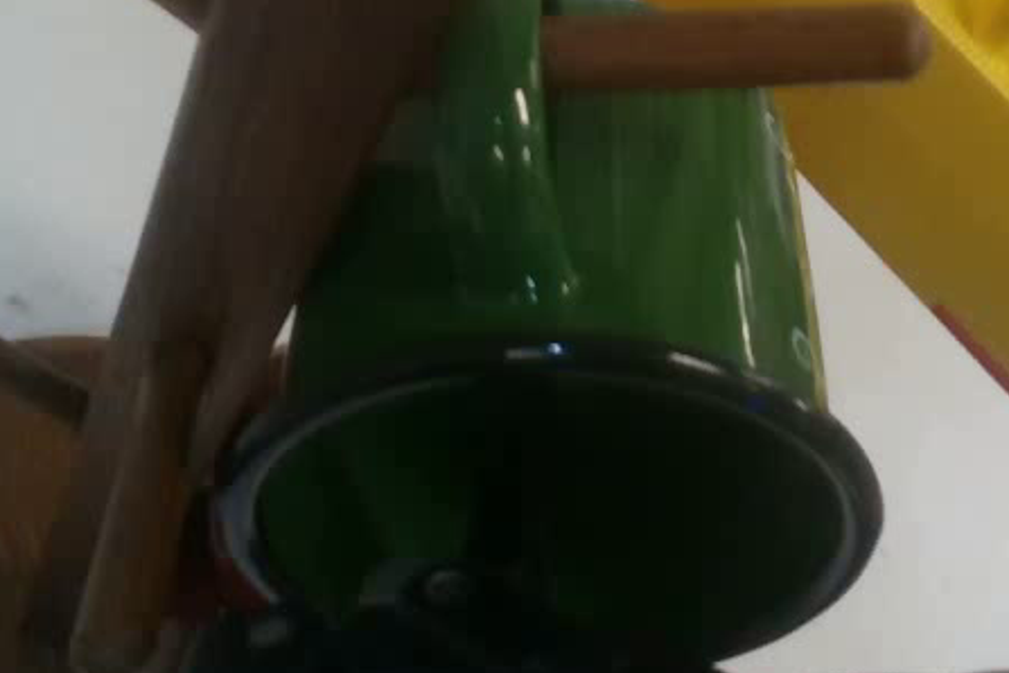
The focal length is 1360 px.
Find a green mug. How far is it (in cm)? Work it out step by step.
Position in the image: (556, 380)
Endpoints: (340, 232), (879, 507)
Size in pixels = sqrt((879 - 340)^2 + (507 - 232)^2) = 605 px
Actual size: about 8.5 cm
Distance = focal length * actual size / size in pixels = 1360 * 8.5 / 605 = 19.1 cm
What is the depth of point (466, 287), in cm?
17.5
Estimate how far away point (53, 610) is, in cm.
32.8
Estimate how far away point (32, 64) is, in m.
0.454
